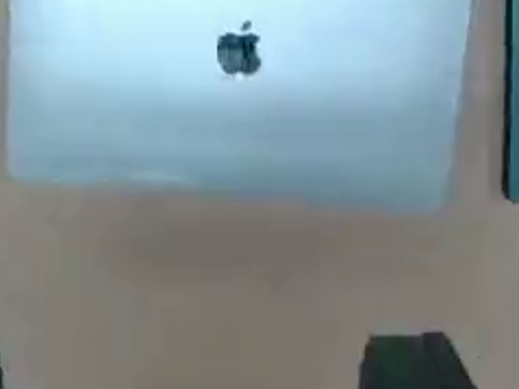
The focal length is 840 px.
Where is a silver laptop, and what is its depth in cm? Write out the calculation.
Location: (250, 38)
Opposite edges: (11, 21), (464, 56)
Span in the image = sqrt((464 - 11)^2 + (56 - 21)^2) = 454 px
Physical span: about 30.2 cm
Depth = focal length * physical span / span in the image = 840 * 30.2 / 454 = 55.9 cm
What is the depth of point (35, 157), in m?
0.571
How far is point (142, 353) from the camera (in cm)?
60.5
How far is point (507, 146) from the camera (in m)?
0.582
